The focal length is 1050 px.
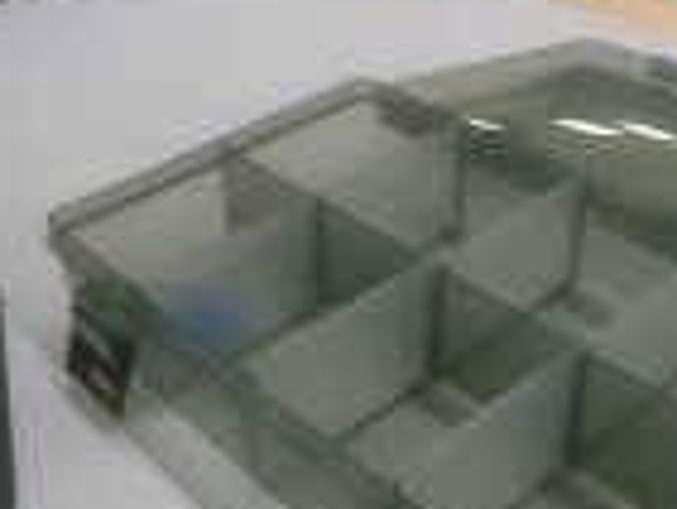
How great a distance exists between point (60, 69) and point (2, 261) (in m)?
0.15

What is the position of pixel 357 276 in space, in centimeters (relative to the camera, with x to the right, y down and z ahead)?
(0.5, 0.6, 31.1)

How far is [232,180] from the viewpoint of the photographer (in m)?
0.34

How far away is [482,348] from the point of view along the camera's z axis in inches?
10.94

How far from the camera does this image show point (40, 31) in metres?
0.53

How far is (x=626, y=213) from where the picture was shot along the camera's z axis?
306 mm

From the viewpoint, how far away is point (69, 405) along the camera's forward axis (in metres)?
0.30

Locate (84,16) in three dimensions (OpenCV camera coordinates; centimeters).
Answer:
(-13.2, -12.3, 53.9)

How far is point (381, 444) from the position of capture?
0.921 ft

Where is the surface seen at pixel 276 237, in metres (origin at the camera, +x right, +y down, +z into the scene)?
(-0.018, -0.005, 0.303)

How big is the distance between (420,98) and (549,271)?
7.8cm

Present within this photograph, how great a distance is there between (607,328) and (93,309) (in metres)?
0.14

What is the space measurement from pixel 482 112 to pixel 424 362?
0.14 meters

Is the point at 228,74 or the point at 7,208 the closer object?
the point at 7,208

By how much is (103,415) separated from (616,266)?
158 millimetres

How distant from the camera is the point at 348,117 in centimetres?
37.3

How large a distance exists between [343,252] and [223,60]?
209mm

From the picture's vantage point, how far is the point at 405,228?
342 millimetres

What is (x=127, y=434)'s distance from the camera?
0.29 m
